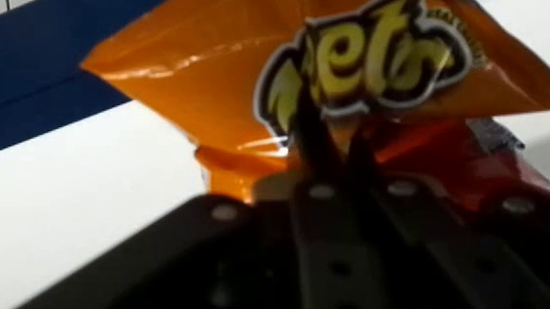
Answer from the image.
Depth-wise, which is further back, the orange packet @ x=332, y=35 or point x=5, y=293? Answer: point x=5, y=293
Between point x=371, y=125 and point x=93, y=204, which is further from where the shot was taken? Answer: point x=93, y=204
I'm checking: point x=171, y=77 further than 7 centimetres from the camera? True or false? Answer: true
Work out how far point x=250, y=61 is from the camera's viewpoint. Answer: 14.7 centimetres
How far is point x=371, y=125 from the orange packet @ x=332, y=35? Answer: 2.1 centimetres
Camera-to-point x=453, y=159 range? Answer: 15.1 centimetres
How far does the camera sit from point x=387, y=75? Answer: 14.7 centimetres
